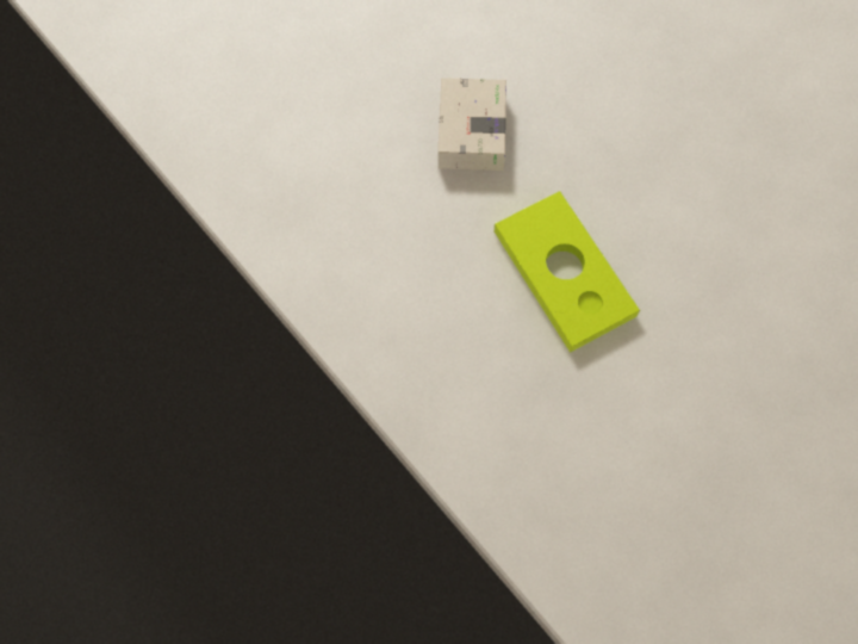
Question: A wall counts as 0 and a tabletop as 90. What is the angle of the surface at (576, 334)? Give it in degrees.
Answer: approximately 89°

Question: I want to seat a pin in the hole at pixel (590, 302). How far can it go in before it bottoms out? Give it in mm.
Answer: approximately 4 mm

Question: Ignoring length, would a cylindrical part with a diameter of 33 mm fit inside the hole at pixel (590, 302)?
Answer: no

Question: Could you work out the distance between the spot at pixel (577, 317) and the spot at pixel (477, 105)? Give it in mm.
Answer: approximately 171 mm

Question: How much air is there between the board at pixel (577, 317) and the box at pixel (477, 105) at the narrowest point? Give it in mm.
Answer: approximately 39 mm

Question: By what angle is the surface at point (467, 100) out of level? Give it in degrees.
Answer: approximately 0°

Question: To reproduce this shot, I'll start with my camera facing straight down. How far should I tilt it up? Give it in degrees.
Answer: approximately 20°

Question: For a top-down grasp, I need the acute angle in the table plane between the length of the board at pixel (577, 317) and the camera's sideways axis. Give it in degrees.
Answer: approximately 62°

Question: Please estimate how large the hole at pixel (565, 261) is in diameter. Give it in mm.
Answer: approximately 27 mm

